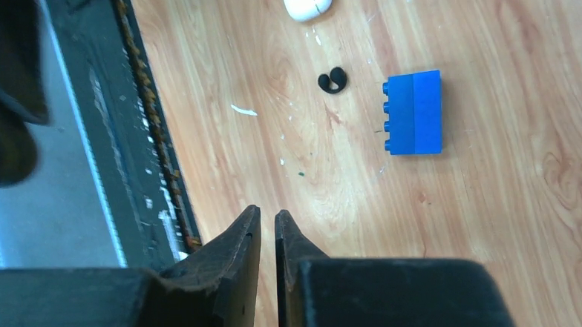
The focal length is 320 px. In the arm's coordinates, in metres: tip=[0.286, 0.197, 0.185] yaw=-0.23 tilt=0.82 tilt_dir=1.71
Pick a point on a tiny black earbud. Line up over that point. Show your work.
Tiny black earbud: at (338, 76)
Going straight down, the gripper lands at: (343, 172)
Offset right in the picture ≈ -0.002 m
Offset up in the picture ≈ 0.091 m
Picture right, in the arm's axes = (cos(yaw), sin(yaw)) = (cos(-0.23), sin(-0.23)) = (0.974, -0.228)
Picture up, in the arm's axes = (-sin(yaw), cos(yaw)) = (0.228, 0.974)
Move = offset right * picture right + offset up * picture up = -0.002 * (0.974, -0.228) + 0.091 * (0.228, 0.974) = (0.019, 0.089) m
New position = tip + move = (0.286, 0.197) + (0.019, 0.089) = (0.305, 0.286) m
Distance to move = sqrt(0.019^2 + 0.089^2) = 0.091 m
Lined up to begin with (within 0.02 m)? 0.091 >= 0.02, so no
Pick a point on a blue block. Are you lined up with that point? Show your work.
Blue block: at (413, 90)
Going straight down, the gripper lands at: (343, 172)
Offset right in the picture ≈ 0.061 m
Offset up in the picture ≈ 0.071 m
Picture right, in the arm's axes = (cos(yaw), sin(yaw)) = (cos(-0.23), sin(-0.23)) = (0.974, -0.228)
Picture up, in the arm's axes = (-sin(yaw), cos(yaw)) = (0.228, 0.974)
Move = offset right * picture right + offset up * picture up = 0.061 * (0.974, -0.228) + 0.071 * (0.228, 0.974) = (0.076, 0.055) m
New position = tip + move = (0.286, 0.197) + (0.076, 0.055) = (0.362, 0.252) m
Distance to move = sqrt(0.076^2 + 0.055^2) = 0.094 m
Lined up (within 0.02 m)? 0.094 >= 0.02, so no
